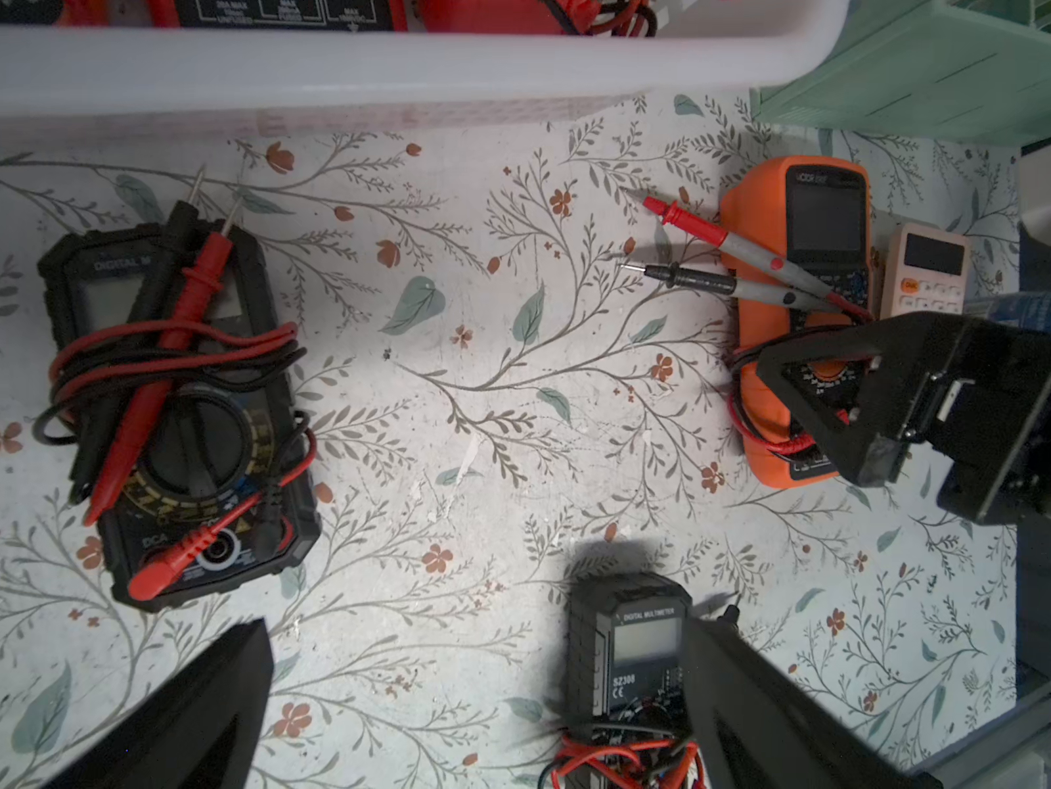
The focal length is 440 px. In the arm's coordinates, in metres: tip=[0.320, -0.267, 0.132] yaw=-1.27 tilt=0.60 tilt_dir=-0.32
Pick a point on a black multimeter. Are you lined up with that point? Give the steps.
Black multimeter: pixel (174, 424)
Spot straight below the gripper: (377, 513)
Error right in the picture ≈ -0.073 m
Error up in the picture ≈ 0.042 m
Picture right, in the arm's axes = (cos(yaw), sin(yaw)) = (cos(-1.27), sin(-1.27)) = (0.296, -0.955)
Picture up, in the arm's axes = (-sin(yaw), cos(yaw)) = (0.955, 0.296)
Move = error right · picture right + error up · picture up = -0.073 · (0.296, -0.955) + 0.042 · (0.955, 0.296) = (0.019, 0.082) m
Target = tip + move = (0.320, -0.267) + (0.019, 0.082) = (0.339, -0.185) m
Length of the move = √(0.019² + 0.082²) = 0.084 m
Lined up (within 0.02 m)? 0.084 ≥ 0.02, so no
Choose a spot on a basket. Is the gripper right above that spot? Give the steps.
Basket: pixel (318, 69)
Spot straight below the gripper: (377, 513)
Error right in the picture ≈ -0.030 m
Error up in the picture ≈ 0.115 m
Picture right, in the arm's axes = (cos(yaw), sin(yaw)) = (cos(-1.27), sin(-1.27)) = (0.296, -0.955)
Picture up, in the arm's axes = (-sin(yaw), cos(yaw)) = (0.955, 0.296)
Move = error right · picture right + error up · picture up = -0.030 · (0.296, -0.955) + 0.115 · (0.955, 0.296) = (0.101, 0.063) m
Target = tip + move = (0.320, -0.267) + (0.101, 0.063) = (0.421, -0.204) m
Length of the move = √(0.101² + 0.063²) = 0.119 m
Lined up (within 0.02 m)? 0.119 ≥ 0.02, so no
